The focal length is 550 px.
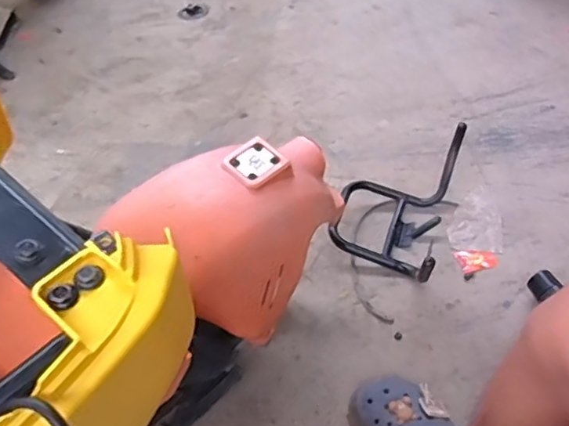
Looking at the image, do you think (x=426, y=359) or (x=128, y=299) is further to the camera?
(x=426, y=359)

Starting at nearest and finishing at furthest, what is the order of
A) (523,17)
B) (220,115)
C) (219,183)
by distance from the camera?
1. (219,183)
2. (220,115)
3. (523,17)

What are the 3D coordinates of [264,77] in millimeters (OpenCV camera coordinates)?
(-41, -352, 1470)

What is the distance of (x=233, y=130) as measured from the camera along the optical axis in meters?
1.311

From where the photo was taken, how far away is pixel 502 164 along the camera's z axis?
3.669 ft

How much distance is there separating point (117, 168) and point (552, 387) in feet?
3.445

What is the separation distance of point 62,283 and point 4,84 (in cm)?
136.1

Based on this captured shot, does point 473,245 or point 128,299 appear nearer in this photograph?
point 128,299

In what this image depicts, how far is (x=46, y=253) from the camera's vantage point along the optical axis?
0.350m

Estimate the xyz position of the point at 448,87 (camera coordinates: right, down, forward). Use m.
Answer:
(0.407, -0.313, 1.311)

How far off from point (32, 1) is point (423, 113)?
1265 millimetres

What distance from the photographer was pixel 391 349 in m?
0.869

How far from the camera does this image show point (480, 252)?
3.169ft

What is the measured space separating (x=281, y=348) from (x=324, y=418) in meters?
0.138

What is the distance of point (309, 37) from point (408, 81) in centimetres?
34.6

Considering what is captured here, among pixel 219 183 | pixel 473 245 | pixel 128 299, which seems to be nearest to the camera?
pixel 128 299

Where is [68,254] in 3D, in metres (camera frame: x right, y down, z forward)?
(-0.120, 0.024, 0.352)

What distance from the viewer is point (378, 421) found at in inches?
29.15

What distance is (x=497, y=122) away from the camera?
120.9cm

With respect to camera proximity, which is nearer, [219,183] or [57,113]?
[219,183]

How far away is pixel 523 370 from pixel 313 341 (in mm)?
483

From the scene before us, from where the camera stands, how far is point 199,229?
0.578 meters

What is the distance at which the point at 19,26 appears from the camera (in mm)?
1727
